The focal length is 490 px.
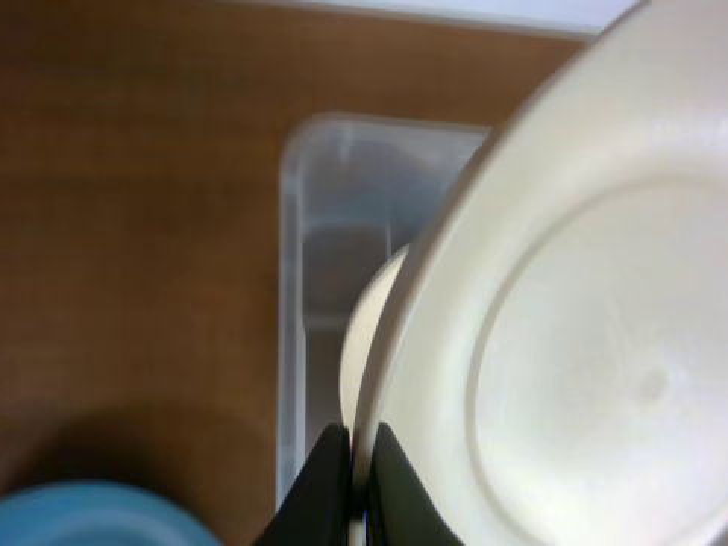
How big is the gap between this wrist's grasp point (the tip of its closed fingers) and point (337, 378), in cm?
26.0

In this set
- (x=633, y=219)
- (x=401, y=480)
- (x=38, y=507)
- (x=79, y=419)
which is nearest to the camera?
(x=401, y=480)

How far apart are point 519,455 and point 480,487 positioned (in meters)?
0.01

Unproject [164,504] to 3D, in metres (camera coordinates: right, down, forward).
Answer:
(-0.129, 0.150, 0.317)

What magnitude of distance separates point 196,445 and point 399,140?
0.886ft

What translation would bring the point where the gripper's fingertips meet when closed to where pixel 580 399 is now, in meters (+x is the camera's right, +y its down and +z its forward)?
(0.057, -0.001, 0.033)

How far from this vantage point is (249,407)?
1.113ft

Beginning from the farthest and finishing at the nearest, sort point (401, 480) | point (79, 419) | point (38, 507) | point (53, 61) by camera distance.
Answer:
point (53, 61) > point (79, 419) > point (38, 507) > point (401, 480)

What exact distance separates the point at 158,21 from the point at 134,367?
25.5 centimetres

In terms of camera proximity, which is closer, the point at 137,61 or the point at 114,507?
the point at 114,507

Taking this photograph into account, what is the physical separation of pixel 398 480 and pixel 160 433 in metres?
0.30

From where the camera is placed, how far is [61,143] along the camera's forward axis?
34.0cm

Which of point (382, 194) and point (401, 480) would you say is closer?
point (401, 480)

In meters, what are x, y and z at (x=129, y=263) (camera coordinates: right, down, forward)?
(-0.161, -0.007, 0.337)

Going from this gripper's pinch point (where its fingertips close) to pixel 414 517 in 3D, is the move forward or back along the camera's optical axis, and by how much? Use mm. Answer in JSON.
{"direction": "back", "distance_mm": 35}

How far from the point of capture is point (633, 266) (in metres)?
0.12

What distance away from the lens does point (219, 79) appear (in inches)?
14.58

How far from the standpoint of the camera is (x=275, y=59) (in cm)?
38.2

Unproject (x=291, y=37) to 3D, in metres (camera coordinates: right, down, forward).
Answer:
(-0.057, -0.186, 0.388)

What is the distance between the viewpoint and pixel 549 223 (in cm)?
10.8

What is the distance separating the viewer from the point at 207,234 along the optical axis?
13.82 inches

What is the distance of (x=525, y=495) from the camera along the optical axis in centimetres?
13.1

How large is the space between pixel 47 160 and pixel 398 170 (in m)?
0.25

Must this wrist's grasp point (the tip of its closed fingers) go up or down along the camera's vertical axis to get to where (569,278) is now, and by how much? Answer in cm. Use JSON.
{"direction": "up", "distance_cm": 3.3}

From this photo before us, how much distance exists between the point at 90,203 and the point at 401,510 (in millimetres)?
346

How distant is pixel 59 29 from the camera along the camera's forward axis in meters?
0.35

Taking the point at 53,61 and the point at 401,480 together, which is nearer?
the point at 401,480
